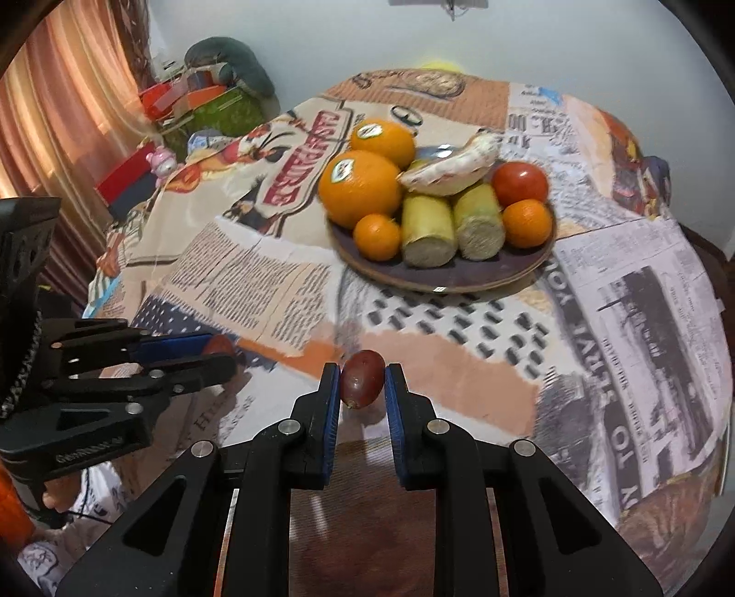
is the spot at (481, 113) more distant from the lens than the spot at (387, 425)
yes
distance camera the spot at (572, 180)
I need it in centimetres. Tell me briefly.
Roughly 25.2 centimetres.
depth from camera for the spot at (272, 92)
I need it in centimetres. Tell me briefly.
The spot at (272, 92) sits about 117.2 centimetres away.
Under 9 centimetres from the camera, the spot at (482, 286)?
no
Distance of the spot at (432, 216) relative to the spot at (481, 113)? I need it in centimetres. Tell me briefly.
Straight line: 36.3 centimetres.
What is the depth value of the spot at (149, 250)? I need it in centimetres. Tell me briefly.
Somewhere near 29.5 centimetres.
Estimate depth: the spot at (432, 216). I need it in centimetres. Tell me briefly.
Around 17.5 centimetres.
